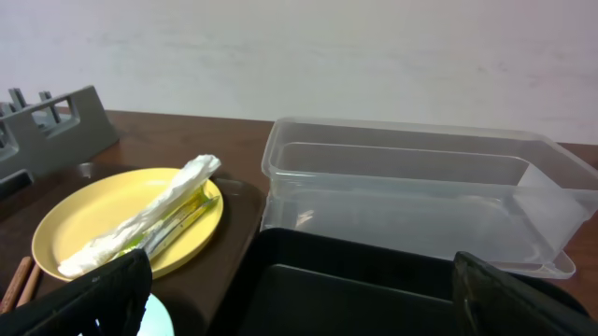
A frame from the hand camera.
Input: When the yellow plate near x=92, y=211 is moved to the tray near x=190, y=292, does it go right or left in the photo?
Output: Right
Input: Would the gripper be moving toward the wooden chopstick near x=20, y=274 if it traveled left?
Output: Yes
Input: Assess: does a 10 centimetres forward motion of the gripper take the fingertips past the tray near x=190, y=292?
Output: No
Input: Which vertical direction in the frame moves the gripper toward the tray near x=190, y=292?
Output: Down
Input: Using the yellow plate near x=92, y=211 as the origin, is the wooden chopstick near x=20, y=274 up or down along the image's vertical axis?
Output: Down
